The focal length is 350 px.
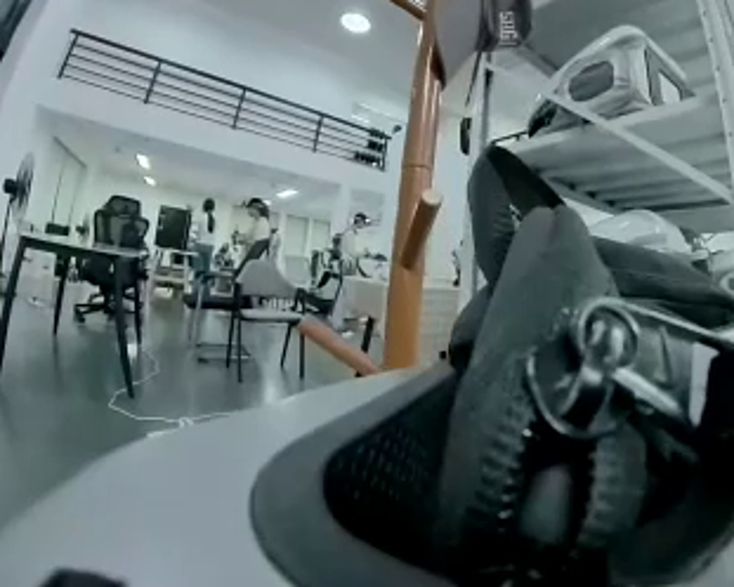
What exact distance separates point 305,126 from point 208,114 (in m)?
1.61

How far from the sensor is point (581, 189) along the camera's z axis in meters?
1.01

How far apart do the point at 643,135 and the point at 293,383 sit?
7.994ft

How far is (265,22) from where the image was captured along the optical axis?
5.28 metres

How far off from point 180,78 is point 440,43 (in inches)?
248.31

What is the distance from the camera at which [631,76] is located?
43.1 centimetres

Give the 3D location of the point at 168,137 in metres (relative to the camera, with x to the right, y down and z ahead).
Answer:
(-3.116, -2.115, 5.082)

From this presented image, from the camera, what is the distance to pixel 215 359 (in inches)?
111.20

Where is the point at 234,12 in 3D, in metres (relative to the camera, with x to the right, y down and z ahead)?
(-2.654, -4.542, 5.112)

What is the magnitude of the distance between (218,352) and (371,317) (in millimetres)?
1447

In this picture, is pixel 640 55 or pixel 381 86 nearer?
pixel 640 55

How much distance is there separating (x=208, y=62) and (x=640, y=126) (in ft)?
21.42

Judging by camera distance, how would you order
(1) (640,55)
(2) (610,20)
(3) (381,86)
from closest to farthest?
(1) (640,55)
(2) (610,20)
(3) (381,86)

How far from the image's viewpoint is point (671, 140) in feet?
1.63

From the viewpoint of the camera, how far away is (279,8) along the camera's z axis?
5045mm

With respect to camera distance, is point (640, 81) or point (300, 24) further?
point (300, 24)

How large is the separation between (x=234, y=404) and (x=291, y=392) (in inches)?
15.18

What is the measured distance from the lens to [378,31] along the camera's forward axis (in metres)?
5.24

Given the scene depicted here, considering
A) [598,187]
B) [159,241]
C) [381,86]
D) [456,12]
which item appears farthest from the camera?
[381,86]

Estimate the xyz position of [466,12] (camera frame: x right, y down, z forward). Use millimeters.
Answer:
(85, -286, 282)

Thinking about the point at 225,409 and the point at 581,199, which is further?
the point at 225,409

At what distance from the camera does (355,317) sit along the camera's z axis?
2475 millimetres

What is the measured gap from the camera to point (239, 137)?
5565 millimetres
